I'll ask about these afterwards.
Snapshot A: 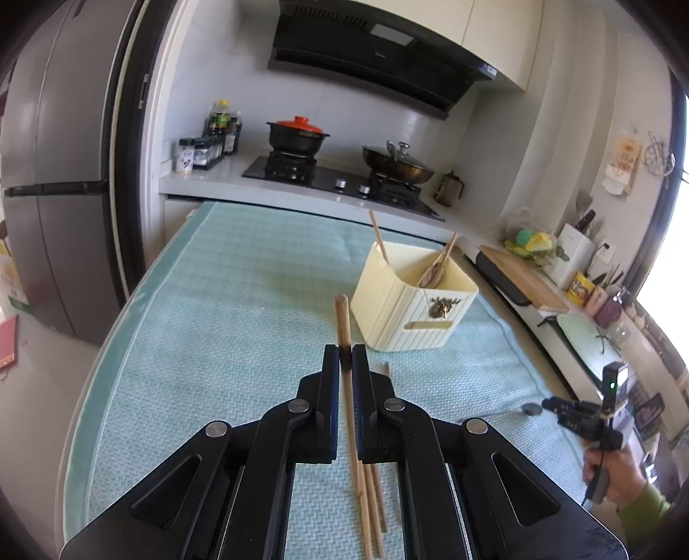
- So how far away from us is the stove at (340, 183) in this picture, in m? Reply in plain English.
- Around 0.863 m.
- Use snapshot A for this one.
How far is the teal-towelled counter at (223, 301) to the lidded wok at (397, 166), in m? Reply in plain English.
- The distance is about 0.793 m.
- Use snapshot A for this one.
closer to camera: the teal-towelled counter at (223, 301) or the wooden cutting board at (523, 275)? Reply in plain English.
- Should be the teal-towelled counter.
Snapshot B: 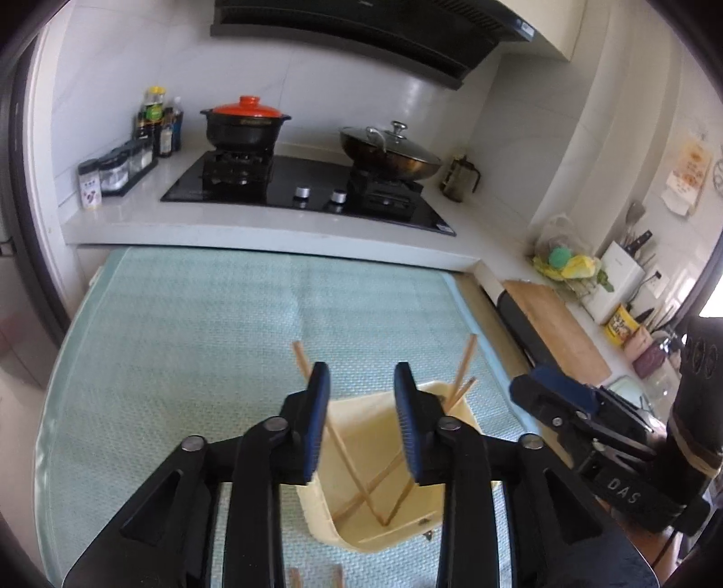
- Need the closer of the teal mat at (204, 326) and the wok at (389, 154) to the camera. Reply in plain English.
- Closer: the teal mat
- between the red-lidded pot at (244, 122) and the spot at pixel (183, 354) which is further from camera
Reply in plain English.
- Looks like the red-lidded pot at (244, 122).
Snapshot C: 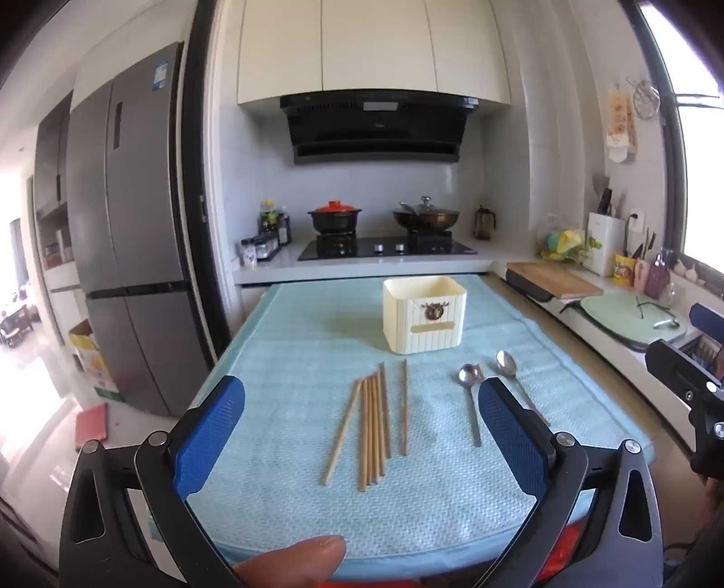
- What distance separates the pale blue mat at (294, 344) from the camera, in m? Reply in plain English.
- Approximately 0.628 m.
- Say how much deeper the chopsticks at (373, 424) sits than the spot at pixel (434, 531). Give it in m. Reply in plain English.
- 0.170 m behind.
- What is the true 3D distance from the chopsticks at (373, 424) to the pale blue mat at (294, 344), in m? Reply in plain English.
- 0.303 m or so.
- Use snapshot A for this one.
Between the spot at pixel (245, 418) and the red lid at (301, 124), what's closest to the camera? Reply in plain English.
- The spot at pixel (245, 418) is the nearer one.
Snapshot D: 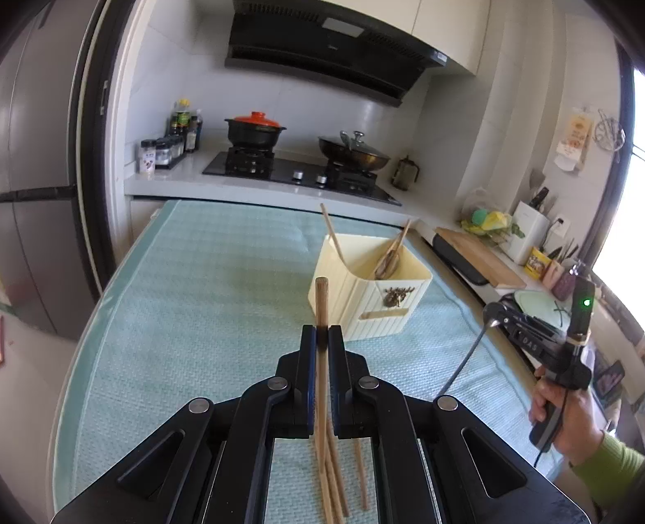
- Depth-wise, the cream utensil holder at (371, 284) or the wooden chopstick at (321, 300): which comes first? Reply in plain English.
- The wooden chopstick, I think.
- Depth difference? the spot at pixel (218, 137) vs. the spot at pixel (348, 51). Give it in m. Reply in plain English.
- It's 0.245 m farther away.
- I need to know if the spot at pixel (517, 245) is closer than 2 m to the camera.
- yes
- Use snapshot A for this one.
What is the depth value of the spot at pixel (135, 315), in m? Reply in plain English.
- The camera is 0.301 m from the spot at pixel (135, 315).
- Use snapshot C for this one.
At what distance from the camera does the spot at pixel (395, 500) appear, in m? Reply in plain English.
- Somewhere near 0.268 m.
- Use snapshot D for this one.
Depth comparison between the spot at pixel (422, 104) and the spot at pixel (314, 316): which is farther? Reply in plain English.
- Farther: the spot at pixel (422, 104)
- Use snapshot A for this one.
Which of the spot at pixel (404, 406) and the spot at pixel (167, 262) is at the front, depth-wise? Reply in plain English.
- Closer: the spot at pixel (404, 406)
